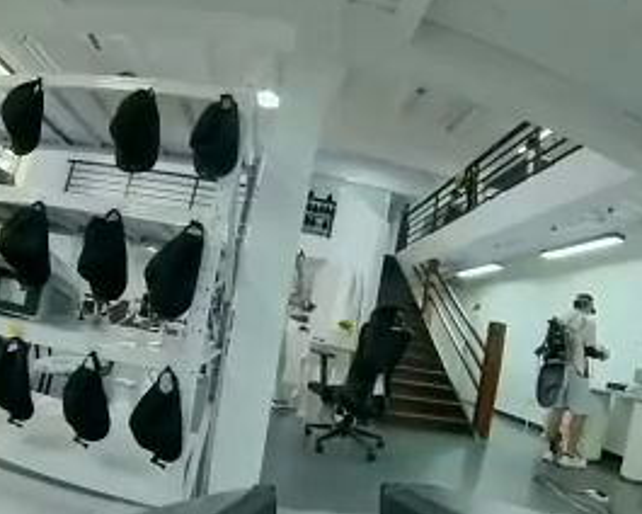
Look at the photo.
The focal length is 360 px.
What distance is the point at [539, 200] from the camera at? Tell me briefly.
The camera is 346 cm from the point at [539, 200].
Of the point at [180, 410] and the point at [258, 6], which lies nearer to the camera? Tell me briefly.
The point at [180, 410], I think.
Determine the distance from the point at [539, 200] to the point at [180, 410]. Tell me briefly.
approx 380 cm
